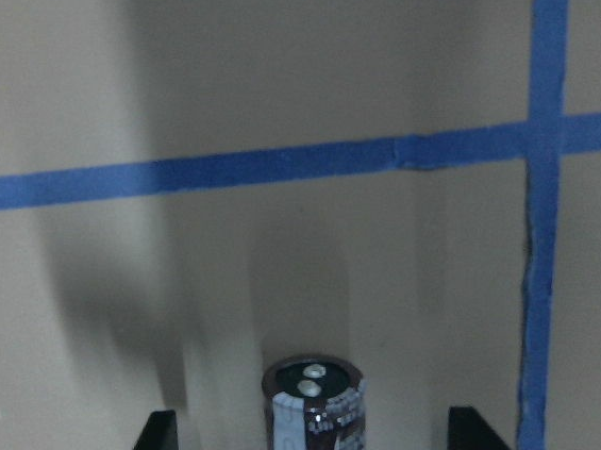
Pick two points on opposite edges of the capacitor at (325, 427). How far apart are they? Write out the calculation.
Physical size ≈ 2.8 cm
Edge pixels: (267, 428), (363, 427)
Size in pixels = √((363 − 267)² + (428 − 427)²) = 96 px
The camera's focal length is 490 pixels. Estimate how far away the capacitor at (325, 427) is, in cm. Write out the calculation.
Distance = focal length × physical size ÷ size in pixels = 490 × 2.8 ÷ 96 = 14.3 cm
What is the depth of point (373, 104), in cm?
14.0
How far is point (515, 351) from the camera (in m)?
0.16
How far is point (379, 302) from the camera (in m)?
0.16
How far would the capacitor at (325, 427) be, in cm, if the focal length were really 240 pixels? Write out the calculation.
Distance = focal length × physical size ÷ size in pixels = 240 × 2.8 ÷ 96 = 7.0 cm
